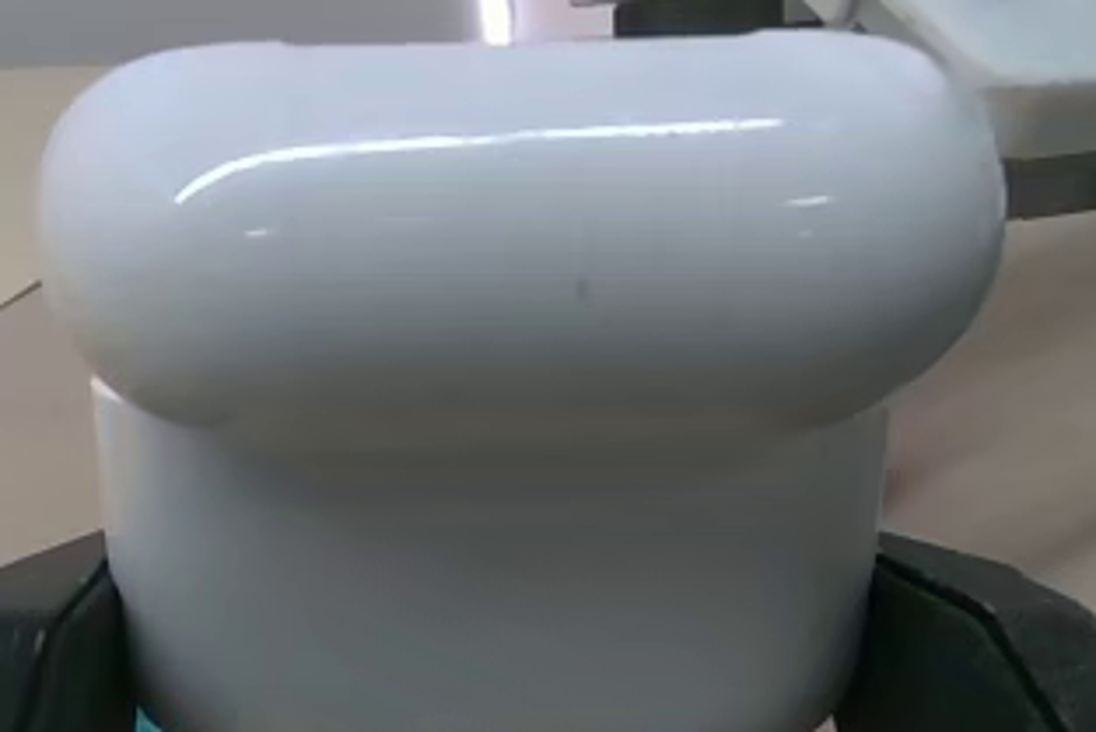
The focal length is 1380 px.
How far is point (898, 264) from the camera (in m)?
0.069
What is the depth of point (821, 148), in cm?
6.9
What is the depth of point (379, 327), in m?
0.070
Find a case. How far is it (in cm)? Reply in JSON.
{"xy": [509, 408], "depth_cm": 7.3}
